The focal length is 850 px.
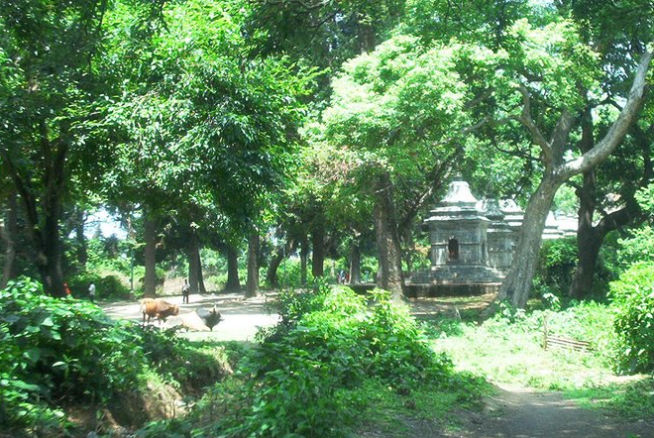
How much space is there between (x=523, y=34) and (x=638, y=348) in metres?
13.6

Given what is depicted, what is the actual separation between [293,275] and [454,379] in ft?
118

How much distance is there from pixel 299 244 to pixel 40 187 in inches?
1305

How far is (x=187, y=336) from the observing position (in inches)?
712

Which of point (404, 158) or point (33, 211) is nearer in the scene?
point (33, 211)

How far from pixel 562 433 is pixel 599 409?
182cm

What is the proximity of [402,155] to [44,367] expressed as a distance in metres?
13.5

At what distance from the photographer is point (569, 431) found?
33.0 ft

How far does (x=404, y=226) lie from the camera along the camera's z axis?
108 feet

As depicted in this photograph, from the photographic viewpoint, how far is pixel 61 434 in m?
8.29

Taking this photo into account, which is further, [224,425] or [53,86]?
[53,86]

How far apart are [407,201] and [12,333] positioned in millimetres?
24529

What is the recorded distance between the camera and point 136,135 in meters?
12.9

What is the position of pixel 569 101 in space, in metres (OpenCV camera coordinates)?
(6.17, -2.99, 21.32)

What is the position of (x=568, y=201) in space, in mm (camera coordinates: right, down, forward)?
(21649, -1540, 75404)

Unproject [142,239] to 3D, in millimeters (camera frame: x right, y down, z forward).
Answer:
(-9570, 1032, 45245)

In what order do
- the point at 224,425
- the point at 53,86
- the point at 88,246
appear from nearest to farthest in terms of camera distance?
the point at 224,425
the point at 53,86
the point at 88,246

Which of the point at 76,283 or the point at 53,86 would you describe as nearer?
the point at 53,86

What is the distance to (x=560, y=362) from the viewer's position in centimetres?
1704

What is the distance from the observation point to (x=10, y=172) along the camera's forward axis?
13.0m

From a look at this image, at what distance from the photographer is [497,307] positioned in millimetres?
23320

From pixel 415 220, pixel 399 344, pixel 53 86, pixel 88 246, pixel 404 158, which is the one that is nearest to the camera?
pixel 53 86

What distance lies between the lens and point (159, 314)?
18.8 metres
